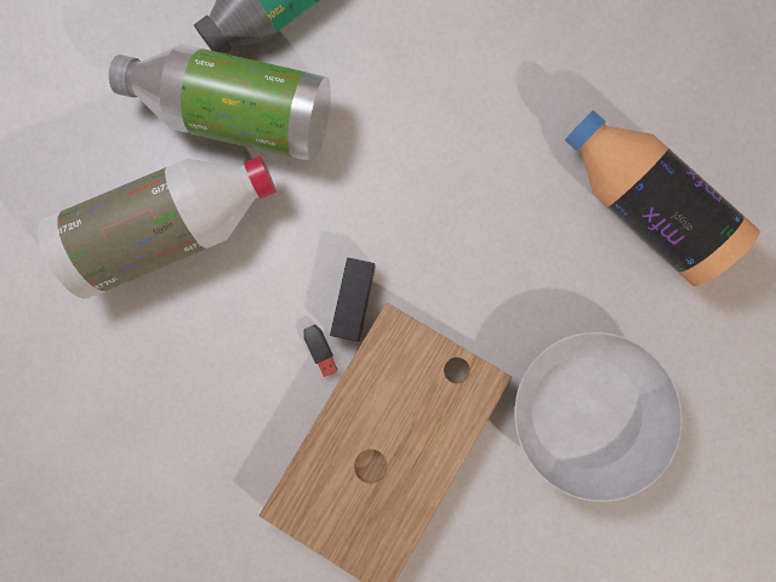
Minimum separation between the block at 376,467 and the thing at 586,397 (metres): 0.008
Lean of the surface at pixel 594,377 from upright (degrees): 90
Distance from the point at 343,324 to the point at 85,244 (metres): 0.191
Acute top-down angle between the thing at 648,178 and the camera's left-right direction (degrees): 45
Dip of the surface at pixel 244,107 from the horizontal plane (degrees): 26
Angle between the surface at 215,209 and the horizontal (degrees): 47
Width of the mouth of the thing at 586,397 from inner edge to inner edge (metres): 0.119
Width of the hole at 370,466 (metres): 0.025
